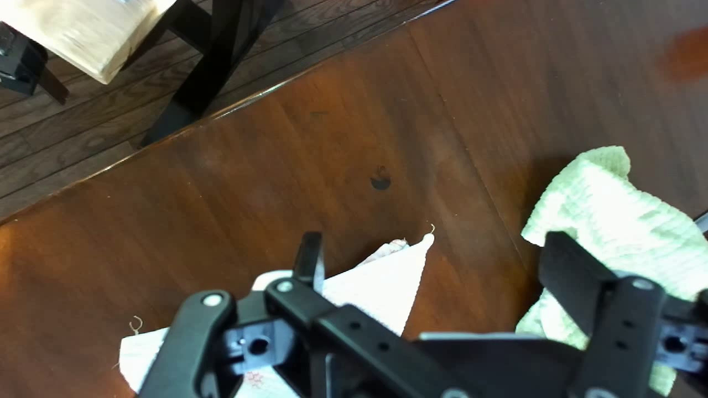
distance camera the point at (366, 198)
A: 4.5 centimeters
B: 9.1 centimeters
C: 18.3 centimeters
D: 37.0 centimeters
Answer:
D
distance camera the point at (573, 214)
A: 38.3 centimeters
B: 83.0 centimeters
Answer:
A
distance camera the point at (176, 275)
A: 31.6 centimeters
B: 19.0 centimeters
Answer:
A
